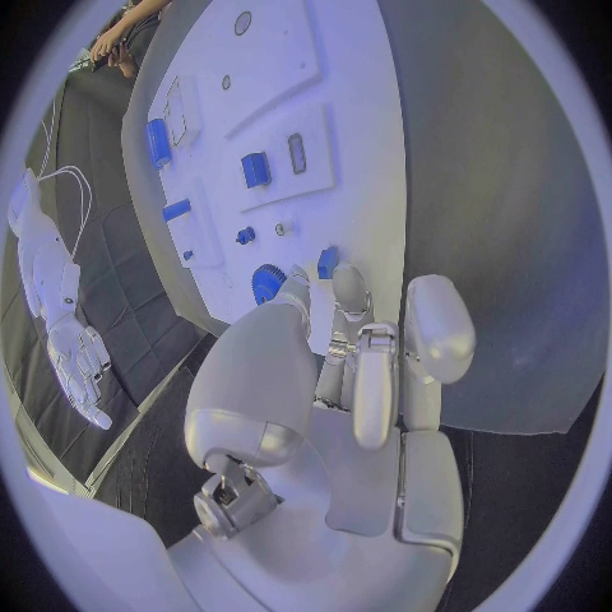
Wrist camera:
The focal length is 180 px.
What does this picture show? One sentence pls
A fisheye wrist view of a robot hand over a white table with blue parts and white boards with cutouts.
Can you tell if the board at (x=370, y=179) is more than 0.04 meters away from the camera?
yep
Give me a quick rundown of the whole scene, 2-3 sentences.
A pale robot hand reaches over a white table holding blue parts, including a toothed gear and some blocks, along with white boards that have cutouts. A second white robot hand and arm hangs off to the left against dark fabric. A person's hands are partly visible at the top left.
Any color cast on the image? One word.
Bluish
